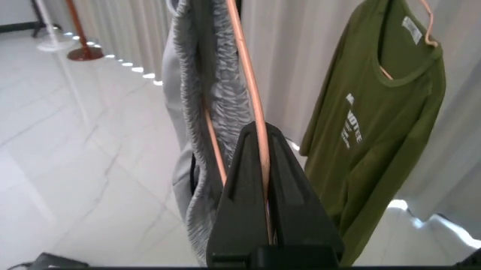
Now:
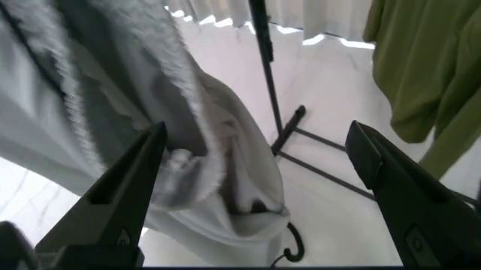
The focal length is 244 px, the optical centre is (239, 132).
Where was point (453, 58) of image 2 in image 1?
[347, 188]
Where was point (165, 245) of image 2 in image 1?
out of view
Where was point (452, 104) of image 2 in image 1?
[345, 220]
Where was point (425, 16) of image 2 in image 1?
[337, 154]
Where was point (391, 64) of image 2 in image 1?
[318, 179]
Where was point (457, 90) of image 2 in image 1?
[347, 211]
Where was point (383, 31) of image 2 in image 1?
[316, 152]
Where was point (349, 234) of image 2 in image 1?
out of view
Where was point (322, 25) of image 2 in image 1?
[280, 128]
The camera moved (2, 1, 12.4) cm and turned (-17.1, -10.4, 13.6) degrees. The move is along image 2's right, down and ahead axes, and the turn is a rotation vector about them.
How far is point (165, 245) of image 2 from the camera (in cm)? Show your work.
Match in image 1: out of view, so can't triangulate
Depth by eye: about 96.7 cm
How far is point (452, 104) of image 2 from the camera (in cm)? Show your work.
Match in image 1: (345, 220)
Lens distortion: small
Corrected for the turn = (345, 220) rotated by (17.1, 10.4, -13.6) degrees = (407, 115)
Shift in x = 407 - 452 = -45 px
Pixels from centre = 407 - 239 = 168 px
Depth = (focal length * move right - pixels from centre * move ahead) / shift = (244 * 2 - 168 * 12.4) / (-45) = (488 - 2083.2) / (-45) = -1595.2 / (-45) = 35.4 cm
